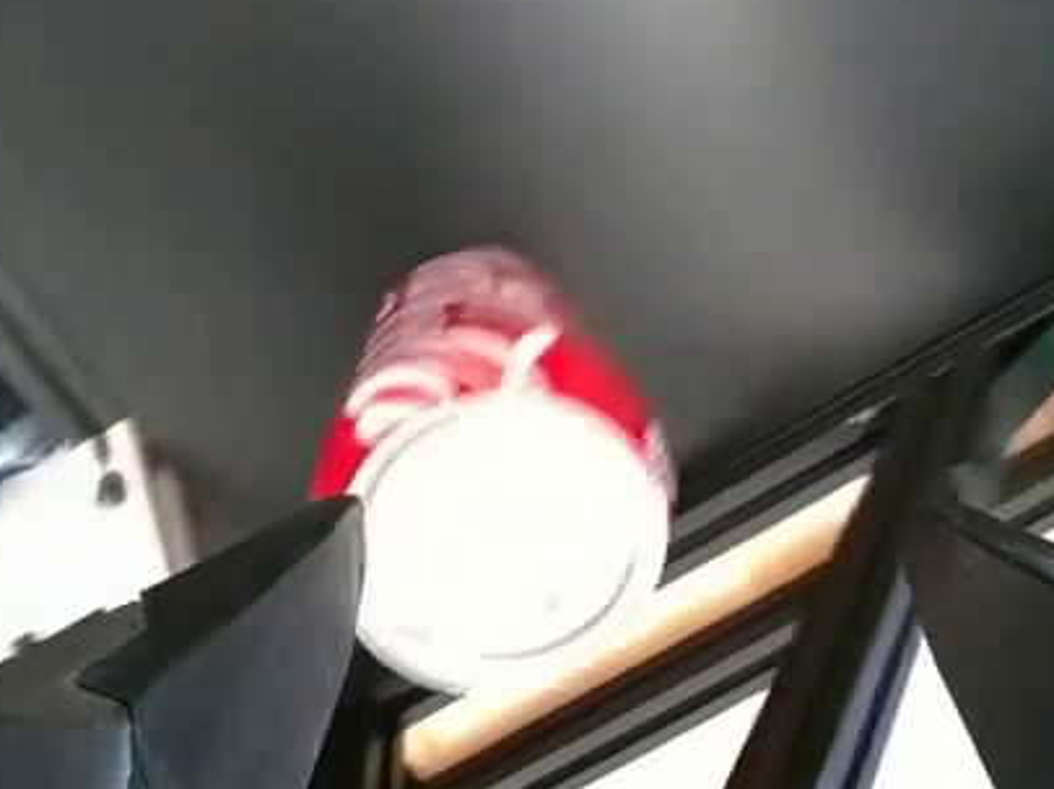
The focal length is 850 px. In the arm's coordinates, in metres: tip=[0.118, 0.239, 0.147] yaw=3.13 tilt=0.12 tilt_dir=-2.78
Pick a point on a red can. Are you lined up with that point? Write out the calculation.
Red can: pixel (494, 447)
Spot straight below the gripper: (612, 470)
Gap right in the image ≈ -0.018 m
Gap up in the image ≈ 0.005 m
Image right, in the arm's axes = (cos(yaw), sin(yaw)) = (cos(3.13), sin(3.13)) = (-1.000, 0.012)
Image up, in the arm's axes = (-sin(yaw), cos(yaw)) = (-0.012, -1.000)
Move = gap right * image right + gap up * image up = -0.018 * (-1.000, 0.012) + 0.005 * (-0.012, -1.000) = (0.018, -0.005) m
New position = tip + move = (0.118, 0.239) + (0.018, -0.005) = (0.136, 0.234) m
Distance to move = sqrt(0.018^2 + (-0.005)^2) = 0.019 m
Lined up (within 0.02 m)? 0.019 < 0.02, so yes
